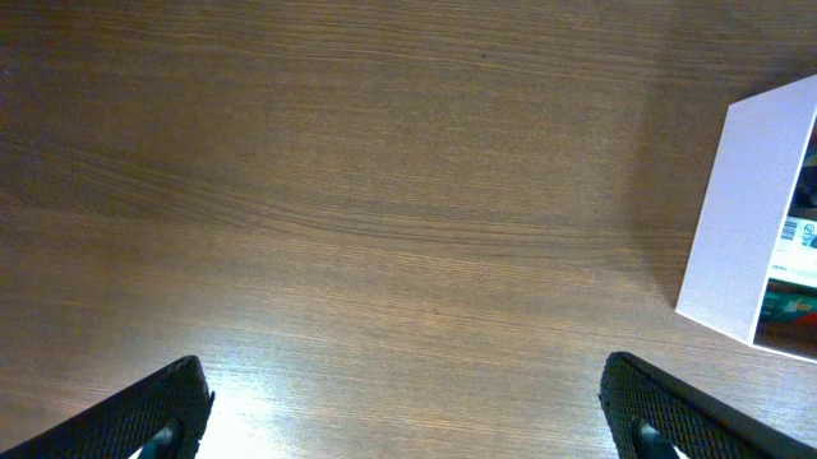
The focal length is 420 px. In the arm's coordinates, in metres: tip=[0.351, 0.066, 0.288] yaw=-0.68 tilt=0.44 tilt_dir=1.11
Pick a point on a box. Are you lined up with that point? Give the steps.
Box: at (770, 120)
Going straight down, the gripper lands at: (441, 257)
Gap right in the image ≈ 0.245 m
Gap up in the image ≈ 0.113 m
Image right, in the arm's axes = (cos(yaw), sin(yaw)) = (cos(-0.68), sin(-0.68)) = (0.778, -0.629)
Image up, in the arm's axes = (-sin(yaw), cos(yaw)) = (0.629, 0.778)
Move = gap right × image right + gap up × image up = 0.245 × (0.778, -0.629) + 0.113 × (0.629, 0.778) = (0.262, -0.066) m
Target = tip + move = (0.351, 0.066) + (0.262, -0.066) = (0.613, 0.000) m
Distance to move = √(0.262² + (-0.066)²) = 0.270 m
Lined up (within 0.02 m)? 0.270 ≥ 0.02, so no
